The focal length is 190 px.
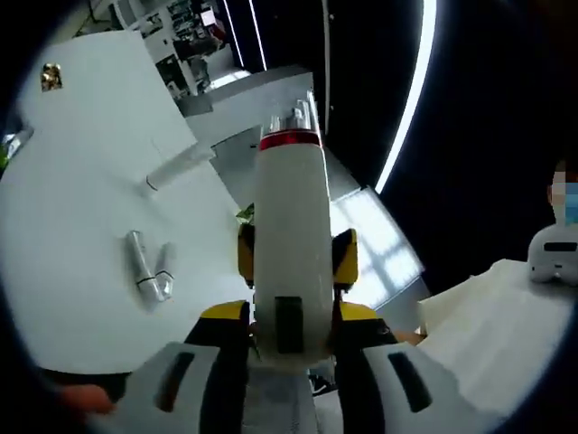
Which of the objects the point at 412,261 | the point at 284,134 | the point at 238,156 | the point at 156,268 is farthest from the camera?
the point at 238,156

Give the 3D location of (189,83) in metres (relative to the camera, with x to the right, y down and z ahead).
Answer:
(-1.323, -1.712, 1.728)

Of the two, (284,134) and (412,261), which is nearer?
(284,134)

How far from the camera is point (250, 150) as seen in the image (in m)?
3.367

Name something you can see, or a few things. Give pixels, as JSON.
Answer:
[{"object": "white table", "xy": [81, 208]}]

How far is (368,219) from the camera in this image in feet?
9.177

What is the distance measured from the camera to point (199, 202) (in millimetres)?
711

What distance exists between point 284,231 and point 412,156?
269.8cm

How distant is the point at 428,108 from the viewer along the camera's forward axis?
4.862ft

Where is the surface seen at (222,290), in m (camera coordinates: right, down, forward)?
(-0.221, 0.232, 0.545)

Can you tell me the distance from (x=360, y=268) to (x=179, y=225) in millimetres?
2513

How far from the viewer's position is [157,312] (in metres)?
0.224

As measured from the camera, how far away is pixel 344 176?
313.1cm

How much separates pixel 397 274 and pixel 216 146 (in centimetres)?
395.1

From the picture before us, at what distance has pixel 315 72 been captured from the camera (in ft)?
8.747

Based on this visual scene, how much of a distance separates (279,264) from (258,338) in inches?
1.54

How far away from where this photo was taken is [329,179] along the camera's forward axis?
10.187 feet

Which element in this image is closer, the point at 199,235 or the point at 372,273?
the point at 199,235
